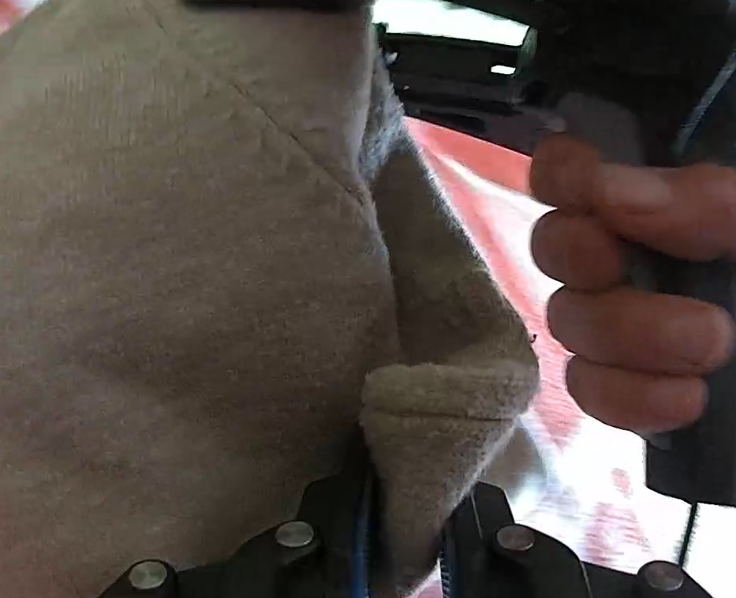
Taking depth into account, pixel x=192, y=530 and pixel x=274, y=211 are seven centimetres apart.
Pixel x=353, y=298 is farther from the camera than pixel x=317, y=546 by four centimetres.
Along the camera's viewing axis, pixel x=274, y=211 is eleven centimetres out.
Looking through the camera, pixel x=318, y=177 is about eleven centimetres away.
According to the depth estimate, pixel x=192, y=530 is nine centimetres from the camera.
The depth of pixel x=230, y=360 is ten centimetres.
